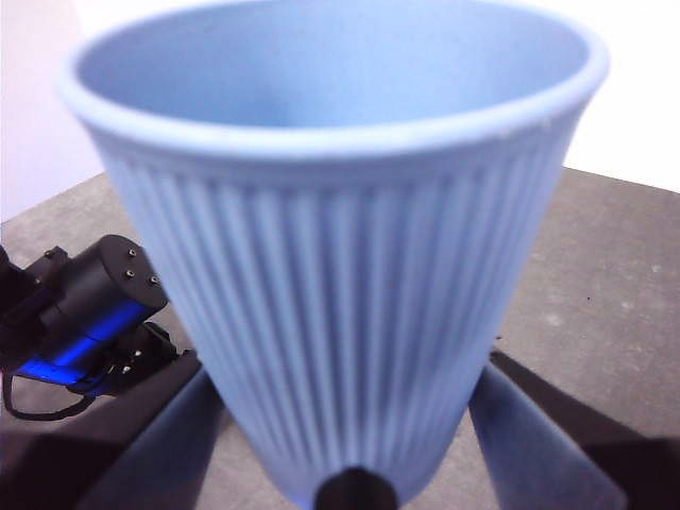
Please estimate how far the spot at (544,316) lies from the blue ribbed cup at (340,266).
534mm.
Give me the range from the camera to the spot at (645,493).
62mm.
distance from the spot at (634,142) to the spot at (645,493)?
738mm.
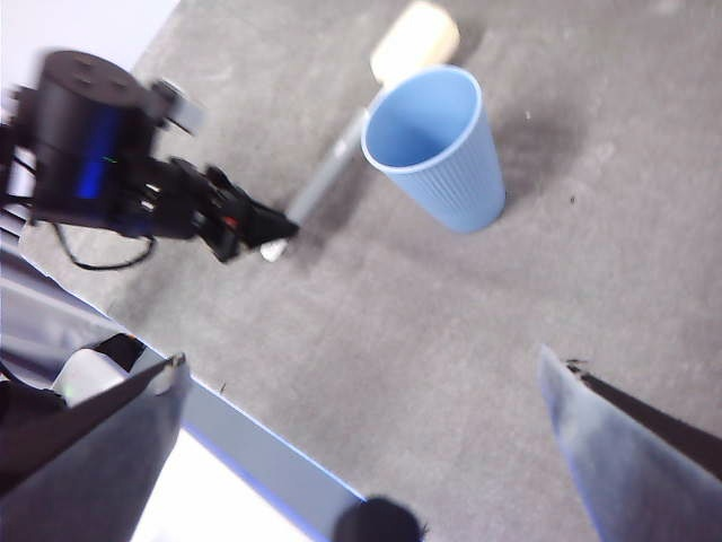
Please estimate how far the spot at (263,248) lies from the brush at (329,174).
98mm.
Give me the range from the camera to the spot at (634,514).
95mm.
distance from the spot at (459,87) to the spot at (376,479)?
271mm.
